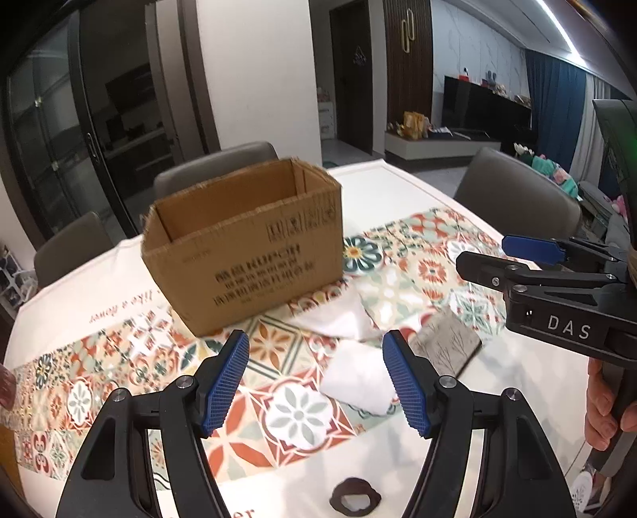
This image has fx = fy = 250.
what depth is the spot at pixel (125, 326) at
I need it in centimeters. 32.4
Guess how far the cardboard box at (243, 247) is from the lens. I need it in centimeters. 24.8
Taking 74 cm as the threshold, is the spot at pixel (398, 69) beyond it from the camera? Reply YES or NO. YES
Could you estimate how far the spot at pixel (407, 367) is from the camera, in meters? 0.086
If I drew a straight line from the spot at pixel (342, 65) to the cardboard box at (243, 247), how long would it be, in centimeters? 343.5
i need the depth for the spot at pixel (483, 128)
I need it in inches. 94.4
